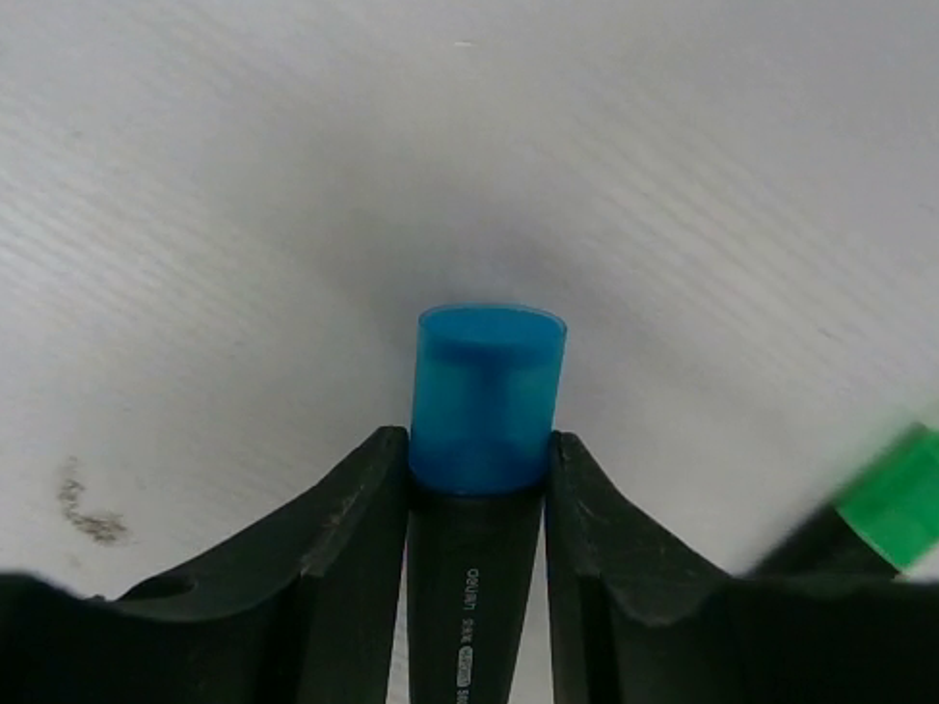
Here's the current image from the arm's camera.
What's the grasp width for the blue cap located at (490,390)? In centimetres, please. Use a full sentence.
The width across the blue cap located at (490,390) works out to 2.5 centimetres.
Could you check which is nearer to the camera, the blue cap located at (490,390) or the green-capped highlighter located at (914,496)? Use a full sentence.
Between the blue cap located at (490,390) and the green-capped highlighter located at (914,496), the lens is nearest to the blue cap.
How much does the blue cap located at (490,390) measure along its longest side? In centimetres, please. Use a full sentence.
The estimated length of the blue cap located at (490,390) is 3.5 centimetres.
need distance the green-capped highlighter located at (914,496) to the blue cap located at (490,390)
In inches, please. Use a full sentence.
distance from the green-capped highlighter located at (914,496) to the blue cap located at (490,390) is roughly 4.8 inches
